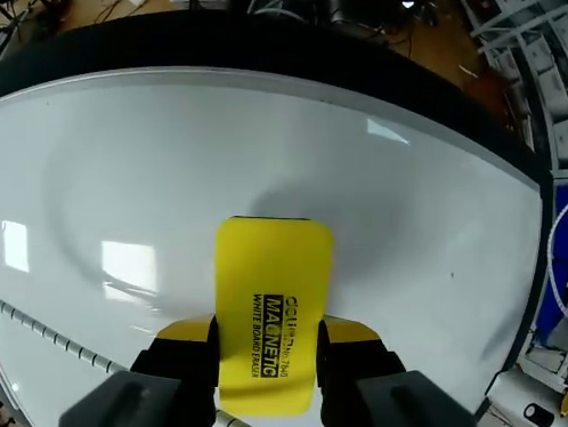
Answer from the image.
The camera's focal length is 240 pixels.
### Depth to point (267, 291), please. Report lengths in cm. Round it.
Looks like 9 centimetres.

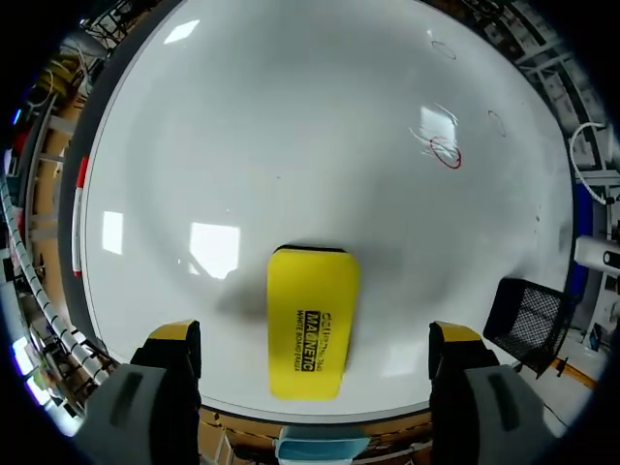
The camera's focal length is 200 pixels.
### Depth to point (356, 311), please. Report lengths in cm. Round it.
Looks like 14 centimetres.

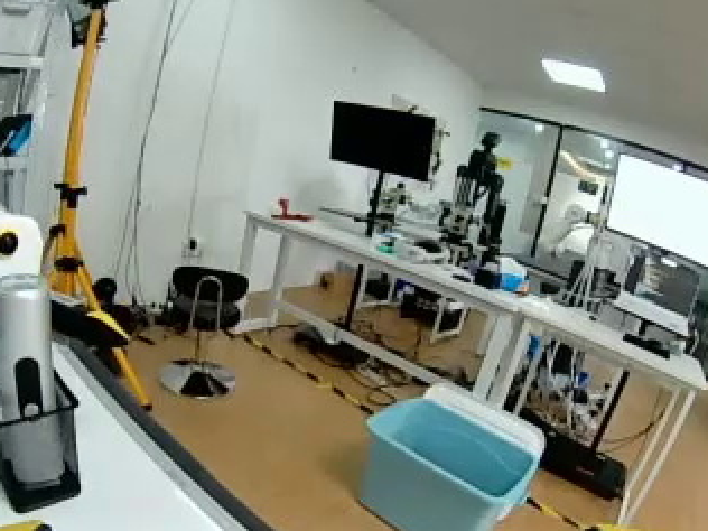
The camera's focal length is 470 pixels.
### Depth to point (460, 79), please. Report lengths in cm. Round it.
Looks like 531 centimetres.

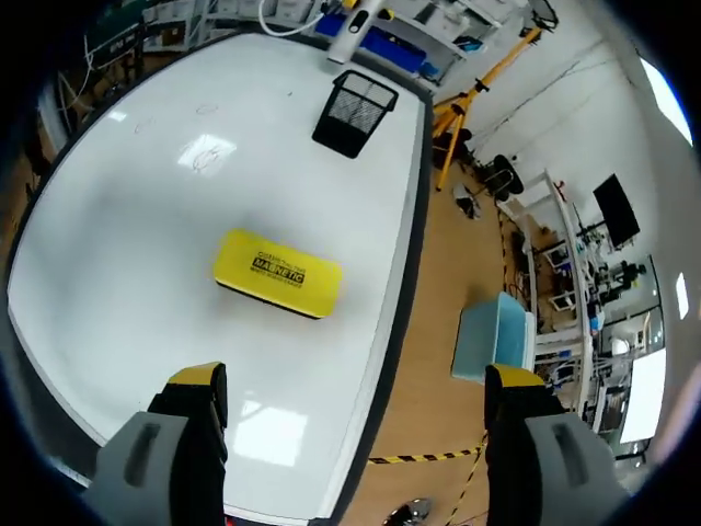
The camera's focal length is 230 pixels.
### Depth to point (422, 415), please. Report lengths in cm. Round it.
Looks like 106 centimetres.

